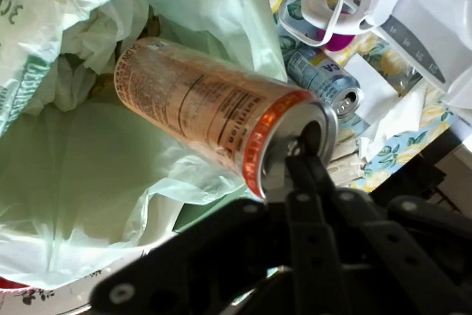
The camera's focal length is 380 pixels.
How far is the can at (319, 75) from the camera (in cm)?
57.0
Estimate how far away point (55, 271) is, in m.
0.311
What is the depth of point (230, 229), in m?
0.109
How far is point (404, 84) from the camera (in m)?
0.739
